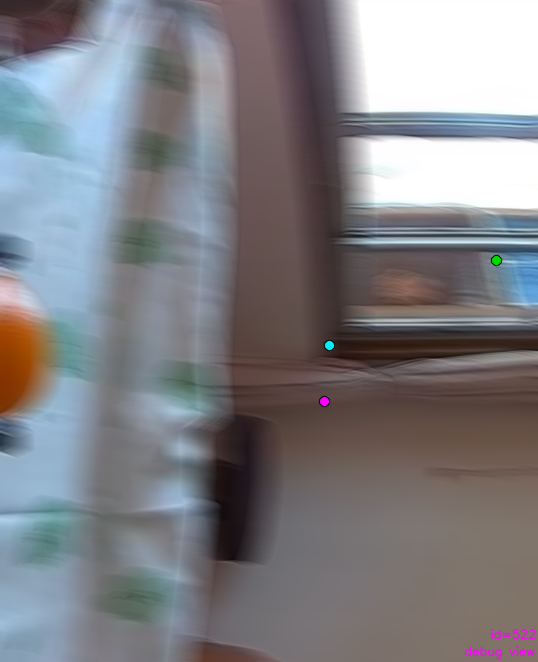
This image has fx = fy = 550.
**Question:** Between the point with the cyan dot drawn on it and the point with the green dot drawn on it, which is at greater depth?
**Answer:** Between the point with the cyan dot drawn on it and the point with the green dot drawn on it, the object deeper in the scene is the point with the cyan dot drawn on it.

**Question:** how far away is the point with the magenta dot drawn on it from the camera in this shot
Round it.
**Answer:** From the viewpoint of this photo, the point with the magenta dot drawn on it is 8 feet away.

